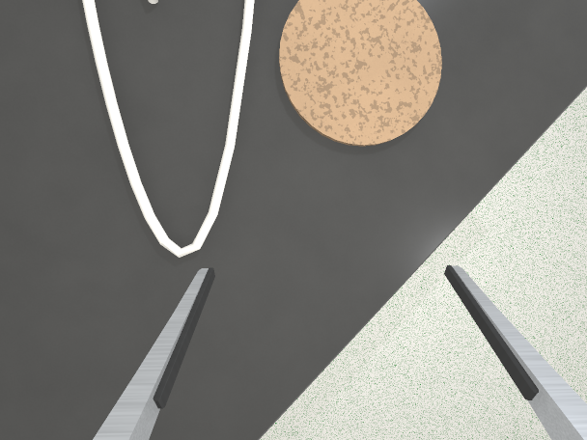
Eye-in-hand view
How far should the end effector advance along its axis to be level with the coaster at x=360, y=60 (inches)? Roughly 4.0in ahead of the tips.
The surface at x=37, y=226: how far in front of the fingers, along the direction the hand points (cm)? Approx. 5.1cm.
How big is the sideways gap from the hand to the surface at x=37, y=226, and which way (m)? Best guess: 0.149m left.
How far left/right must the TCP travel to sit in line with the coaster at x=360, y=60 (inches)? My estimate is 0.9in right.
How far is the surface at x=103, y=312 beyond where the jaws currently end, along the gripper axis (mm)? 32mm.
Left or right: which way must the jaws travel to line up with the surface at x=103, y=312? That's left.
